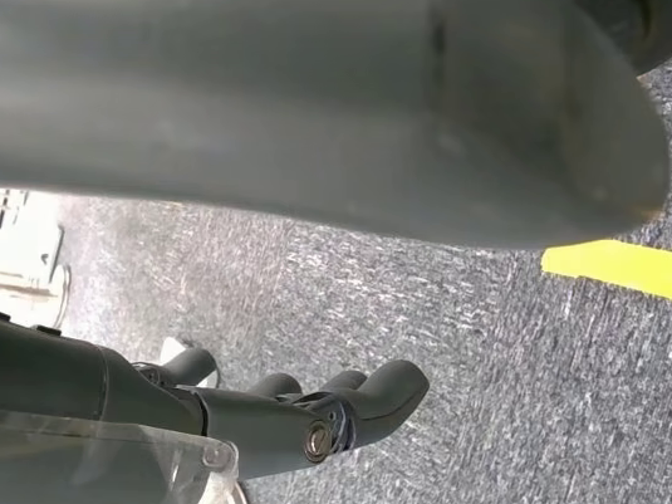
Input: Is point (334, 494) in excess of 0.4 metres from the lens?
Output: Yes
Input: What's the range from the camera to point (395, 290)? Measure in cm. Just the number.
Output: 95.6
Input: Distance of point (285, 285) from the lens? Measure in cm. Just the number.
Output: 123.6
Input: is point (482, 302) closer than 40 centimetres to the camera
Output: No
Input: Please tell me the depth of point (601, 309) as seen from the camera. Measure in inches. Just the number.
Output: 26.7
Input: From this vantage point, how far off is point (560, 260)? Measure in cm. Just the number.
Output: 73.0
